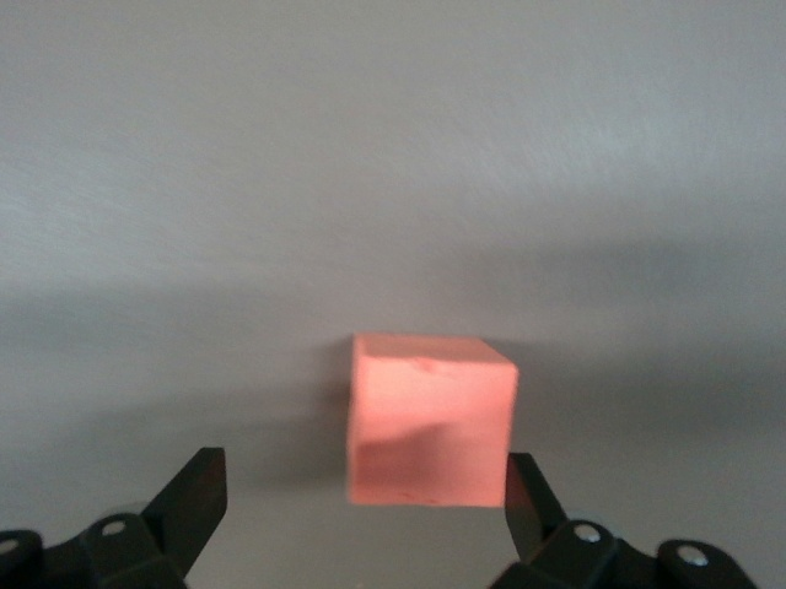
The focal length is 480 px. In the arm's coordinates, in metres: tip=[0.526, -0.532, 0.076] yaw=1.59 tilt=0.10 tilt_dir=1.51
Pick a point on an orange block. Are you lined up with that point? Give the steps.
Orange block: at (430, 421)
Spot straight below the gripper: (365, 455)
Error right in the picture: about 0.025 m
Error up in the picture: about 0.013 m
Picture right, in the arm's axes = (cos(yaw), sin(yaw)) = (cos(1.59), sin(1.59)) = (-0.019, 1.000)
Picture up, in the arm's axes = (-sin(yaw), cos(yaw)) = (-1.000, -0.019)
Move = error right * picture right + error up * picture up = 0.025 * (-0.019, 1.000) + 0.013 * (-1.000, -0.019) = (-0.013, 0.025) m
Target = tip + move = (0.526, -0.532) + (-0.013, 0.025) = (0.513, -0.507) m
Distance to move = sqrt((-0.013)^2 + 0.025^2) = 0.028 m
Lined up (within 0.02 m)? 0.028 >= 0.02, so no
